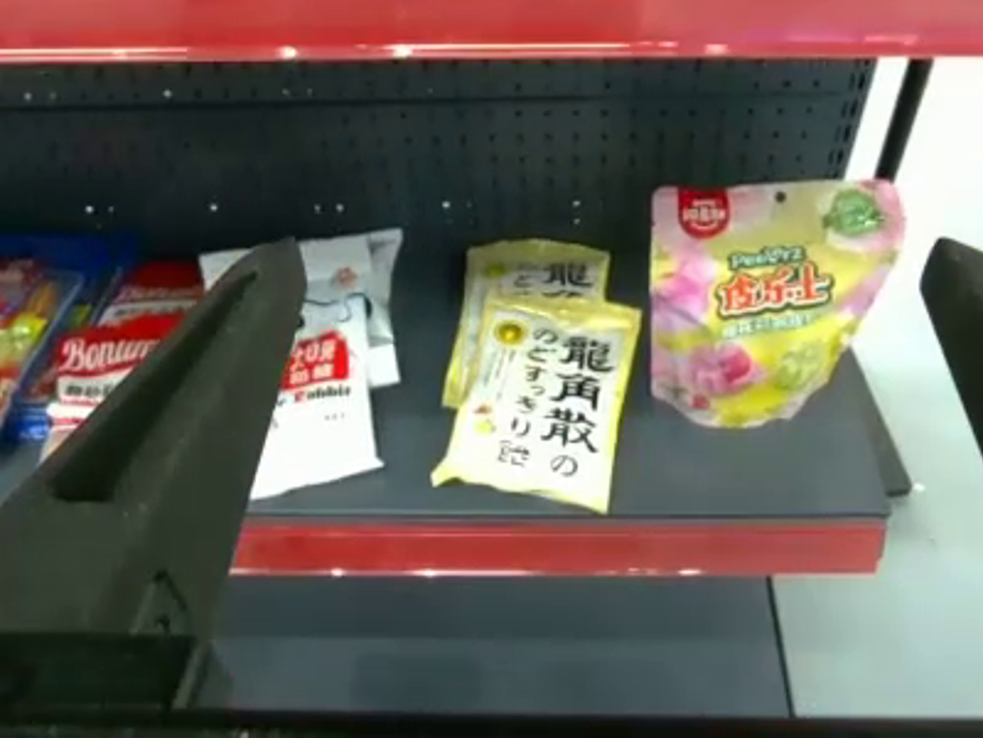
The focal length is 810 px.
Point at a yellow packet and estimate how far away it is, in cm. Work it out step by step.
Location: (536, 421)
Edge pixels: (476, 385), (619, 411)
Apparent size = sqrt((619 - 476)^2 + (411 - 385)^2) = 145 px
Real size: about 11.5 cm
Depth = focal length * real size / apparent size = 810 * 11.5 / 145 = 64.2 cm
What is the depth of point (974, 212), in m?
1.572
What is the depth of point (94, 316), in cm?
72.1
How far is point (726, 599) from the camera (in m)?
0.966
